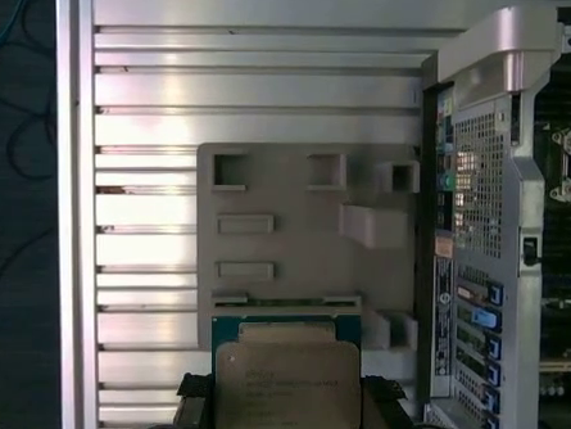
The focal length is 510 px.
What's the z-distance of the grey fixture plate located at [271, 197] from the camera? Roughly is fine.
50 cm
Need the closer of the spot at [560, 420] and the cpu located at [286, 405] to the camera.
the cpu located at [286, 405]
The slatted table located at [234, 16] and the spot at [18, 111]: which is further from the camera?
the spot at [18, 111]
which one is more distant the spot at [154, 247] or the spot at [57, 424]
the spot at [57, 424]
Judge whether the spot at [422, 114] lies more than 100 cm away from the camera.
no
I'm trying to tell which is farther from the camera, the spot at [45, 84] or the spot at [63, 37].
the spot at [45, 84]
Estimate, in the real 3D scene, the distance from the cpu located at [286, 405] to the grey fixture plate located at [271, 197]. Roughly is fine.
36 cm
